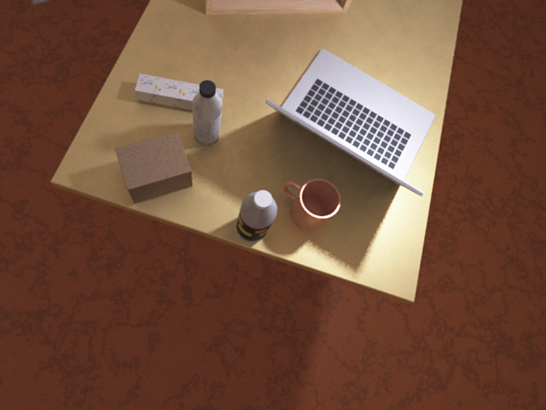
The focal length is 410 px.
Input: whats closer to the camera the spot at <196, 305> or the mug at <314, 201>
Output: mug at <314, 201>
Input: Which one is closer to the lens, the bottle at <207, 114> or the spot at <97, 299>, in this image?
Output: bottle at <207, 114>
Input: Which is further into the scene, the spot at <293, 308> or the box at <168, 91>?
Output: spot at <293, 308>
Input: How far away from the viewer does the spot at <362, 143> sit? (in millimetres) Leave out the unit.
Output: 943
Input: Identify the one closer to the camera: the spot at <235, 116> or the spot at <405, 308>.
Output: spot at <235, 116>
